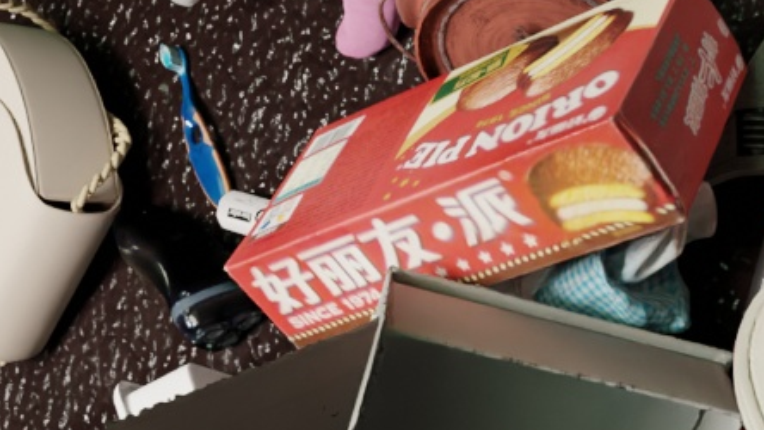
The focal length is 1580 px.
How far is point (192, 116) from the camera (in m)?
1.01
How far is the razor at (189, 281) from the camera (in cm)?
98.4
